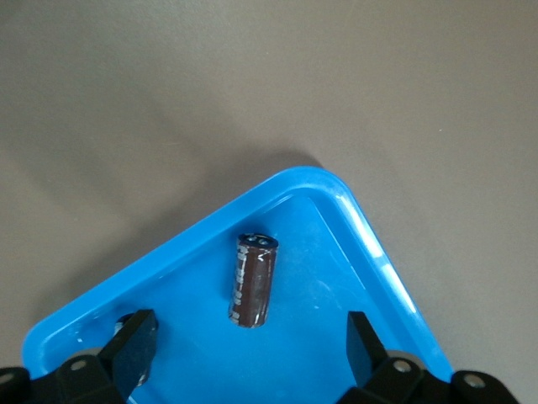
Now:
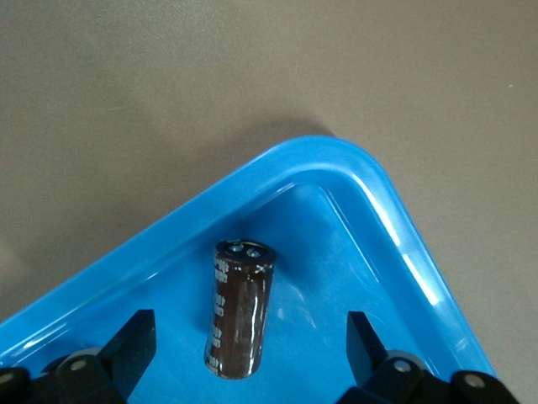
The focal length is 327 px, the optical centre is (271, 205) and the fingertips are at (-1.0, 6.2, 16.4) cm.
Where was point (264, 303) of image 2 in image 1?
[270, 275]
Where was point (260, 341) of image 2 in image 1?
[267, 301]
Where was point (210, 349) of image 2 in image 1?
[233, 307]
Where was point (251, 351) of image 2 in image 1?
[261, 308]
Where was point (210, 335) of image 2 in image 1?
[233, 296]
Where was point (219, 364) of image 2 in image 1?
[240, 316]
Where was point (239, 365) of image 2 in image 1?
[253, 317]
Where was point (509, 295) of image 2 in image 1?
[445, 276]
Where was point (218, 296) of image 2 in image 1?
[239, 270]
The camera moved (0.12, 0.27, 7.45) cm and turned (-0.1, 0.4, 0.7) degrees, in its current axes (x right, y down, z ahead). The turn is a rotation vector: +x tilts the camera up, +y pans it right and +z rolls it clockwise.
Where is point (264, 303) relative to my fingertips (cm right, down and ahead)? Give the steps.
Match in image 1: (270, 275)
Lens distortion: small
Corrected for the turn = (270, 275) rotated by (0.1, -0.4, -0.7) degrees = (269, 274)
Disparity in y = 274 − 303 = -29 px
Pixels from centre = 274 − 205 = 69 px
Depth = (focal length × move down − pixels from centre × move ahead) / disparity = (327 × 0.27 − 69 × 7.45) / (-29) = (88.29 − 514.05) / (-29) = -425.76 / (-29) = 14.7 cm
Right of the camera = (x − centre x) × depth / focal length = (264 − 271) × 14.7 / 327 = -0.3 cm
Down from the camera = (y − centre y) × depth / focal length = (303 − 205) × 14.7 / 327 = 4.4 cm
Offset = (right, down, depth) − fingertips = (-0.3, 4.4, 14.7) − (-1.0, 6.2, 16.4) = (0.7, -1.8, -1.7) cm
Between the fingers? no
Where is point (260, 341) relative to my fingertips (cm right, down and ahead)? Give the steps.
Match in image 1: (267, 301)
Lens distortion: small
Corrected for the turn = (267, 301) rotated by (0.1, -0.4, -0.7) degrees = (266, 300)
Disparity in y = 300 − 341 = -41 px
Pixels from centre = 300 − 205 = 95 px
Depth = (focal length × move down − pixels from centre × move ahead) / disparity = (327 × 0.27 − 95 × 7.45) / (-41) = (88.29 − 707.75) / (-41) = -619.46 / (-41) = 15.1 cm
Right of the camera = (x − centre x) × depth / focal length = (260 − 271) × 15.1 / 327 = -0.5 cm
Down from the camera = (y − centre y) × depth / focal length = (341 − 205) × 15.1 / 327 = 6.3 cm
Offset = (right, down, depth) − fingertips = (-0.5, 6.3, 15.1) − (-1.0, 6.2, 16.4) = (0.5, 0.1, -1.3) cm
Between the fingers? yes
